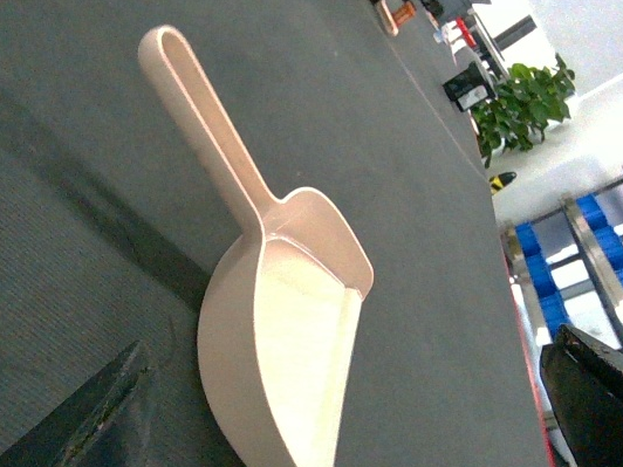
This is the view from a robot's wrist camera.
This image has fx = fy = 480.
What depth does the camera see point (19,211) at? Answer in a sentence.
Its depth is about 0.243 metres.
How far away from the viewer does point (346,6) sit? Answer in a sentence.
It's about 1.062 metres away.
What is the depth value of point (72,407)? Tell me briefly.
About 0.079 metres.
